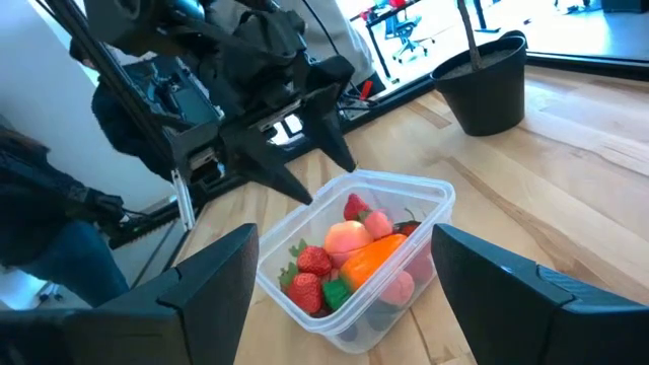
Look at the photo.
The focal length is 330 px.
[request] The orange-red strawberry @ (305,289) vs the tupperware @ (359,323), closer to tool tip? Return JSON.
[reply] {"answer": "tupperware"}
